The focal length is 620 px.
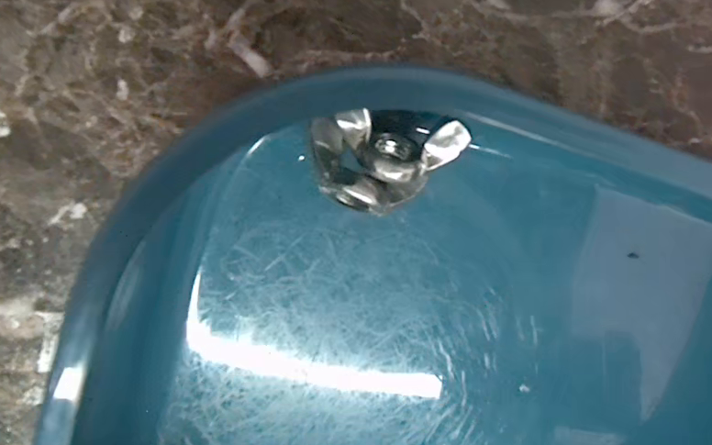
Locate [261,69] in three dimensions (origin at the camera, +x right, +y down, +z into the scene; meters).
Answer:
(-0.022, -0.035, 0.151)

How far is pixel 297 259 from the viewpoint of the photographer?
16.6 centimetres

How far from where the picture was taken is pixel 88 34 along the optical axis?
144 millimetres

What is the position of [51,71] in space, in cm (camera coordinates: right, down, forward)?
(-6.6, -3.2, 14.6)

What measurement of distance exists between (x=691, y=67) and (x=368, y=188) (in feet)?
0.331

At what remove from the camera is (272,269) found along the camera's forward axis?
0.544 ft

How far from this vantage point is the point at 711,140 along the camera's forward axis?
0.174m

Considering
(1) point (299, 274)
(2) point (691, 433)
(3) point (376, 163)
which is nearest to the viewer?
(3) point (376, 163)

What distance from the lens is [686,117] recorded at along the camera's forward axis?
0.170 metres

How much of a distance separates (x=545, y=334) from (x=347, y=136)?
0.088 meters

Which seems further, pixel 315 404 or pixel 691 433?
pixel 691 433

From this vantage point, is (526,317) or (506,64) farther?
(526,317)

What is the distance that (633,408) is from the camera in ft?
0.658

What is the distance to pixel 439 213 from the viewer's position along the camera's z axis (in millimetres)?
166

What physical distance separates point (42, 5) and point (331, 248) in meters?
0.083

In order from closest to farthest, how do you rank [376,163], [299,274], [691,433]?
1. [376,163]
2. [299,274]
3. [691,433]

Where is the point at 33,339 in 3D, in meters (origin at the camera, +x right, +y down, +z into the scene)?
(-0.079, 0.027, 0.168)

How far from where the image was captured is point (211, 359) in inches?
6.78

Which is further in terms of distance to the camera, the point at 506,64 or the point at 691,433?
the point at 691,433

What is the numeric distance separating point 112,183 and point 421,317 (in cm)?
8.6

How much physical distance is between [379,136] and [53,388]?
0.082 meters

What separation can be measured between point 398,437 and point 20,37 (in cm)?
13.9

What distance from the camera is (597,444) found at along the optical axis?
0.204 m
